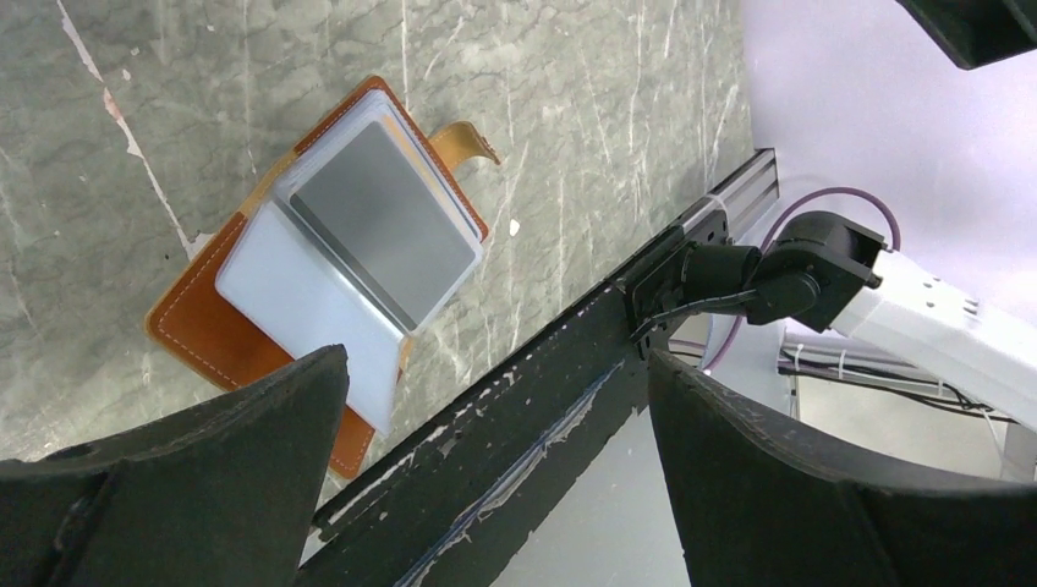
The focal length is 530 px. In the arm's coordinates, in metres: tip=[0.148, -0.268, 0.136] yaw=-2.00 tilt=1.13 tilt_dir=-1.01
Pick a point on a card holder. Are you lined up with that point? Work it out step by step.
Card holder: pixel (196, 324)
Spot straight below the gripper: (325, 333)
Offset right in the picture ≈ -0.048 m
Offset up in the picture ≈ 0.007 m
Picture right, in the arm's axes = (cos(yaw), sin(yaw)) = (cos(-2.00), sin(-2.00)) = (-0.416, -0.909)
Picture up, in the arm's axes = (-sin(yaw), cos(yaw)) = (0.909, -0.416)
Move = offset right * picture right + offset up * picture up = -0.048 * (-0.416, -0.909) + 0.007 * (0.909, -0.416) = (0.026, 0.041) m
New position = tip + move = (0.148, -0.268) + (0.026, 0.041) = (0.174, -0.227) m
Distance to move = sqrt(0.026^2 + 0.041^2) = 0.049 m
Lined up (within 0.02 m)? 0.049 >= 0.02, so no
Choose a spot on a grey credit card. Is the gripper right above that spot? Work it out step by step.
Grey credit card: pixel (365, 202)
Spot straight below the gripper: (325, 333)
Offset right in the picture ≈ 0.023 m
Offset up in the picture ≈ 0.056 m
Picture right, in the arm's axes = (cos(yaw), sin(yaw)) = (cos(-2.00), sin(-2.00)) = (-0.416, -0.909)
Picture up, in the arm's axes = (-sin(yaw), cos(yaw)) = (0.909, -0.416)
Move = offset right * picture right + offset up * picture up = 0.023 * (-0.416, -0.909) + 0.056 * (0.909, -0.416) = (0.041, -0.044) m
New position = tip + move = (0.148, -0.268) + (0.041, -0.044) = (0.189, -0.312) m
Distance to move = sqrt(0.041^2 + (-0.044)^2) = 0.060 m
Lined up (within 0.02 m)? 0.060 >= 0.02, so no
